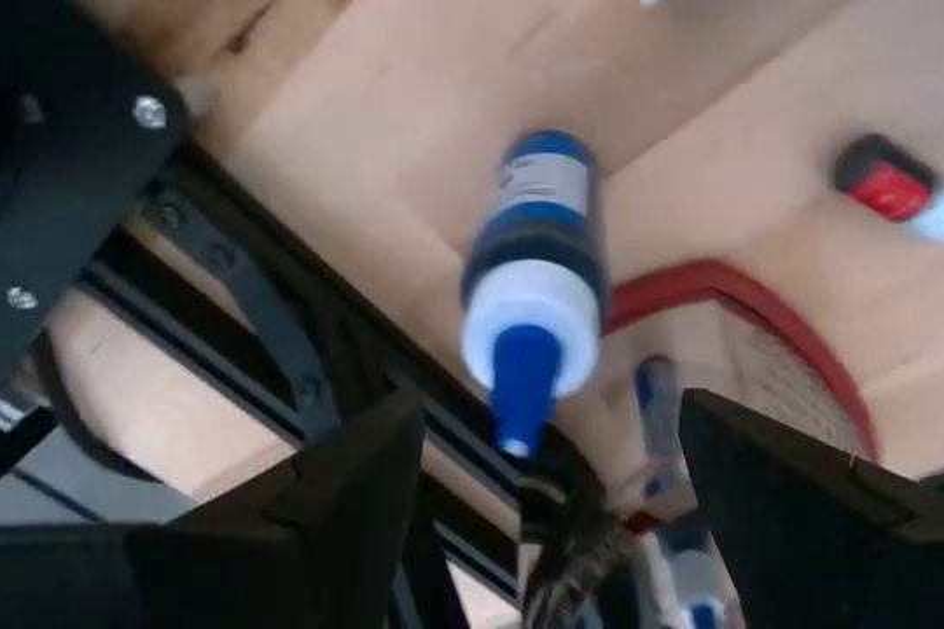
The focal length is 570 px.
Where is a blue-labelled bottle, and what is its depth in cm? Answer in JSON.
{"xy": [537, 278], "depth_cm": 11.4}
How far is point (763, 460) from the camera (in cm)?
7.8
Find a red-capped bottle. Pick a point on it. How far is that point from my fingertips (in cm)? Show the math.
Where the fingertips would meet: at (557, 418), depth ≈ 11.0 cm
Red-capped bottle: at (887, 180), depth ≈ 17.2 cm
Forward = object depth - fingertip depth = 17.2 - 11.0 = 6.2 cm
Right of the fingertips ≈ 10.7 cm
Down from the fingertips ≈ -6.2 cm
Straight-line distance = sqrt(forward^2 + right^2 + down^2) = sqrt(6.2^2 + 10.7^2 + (-6.2)^2) = 13.8 cm
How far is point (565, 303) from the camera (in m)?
0.113
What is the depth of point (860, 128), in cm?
17.8
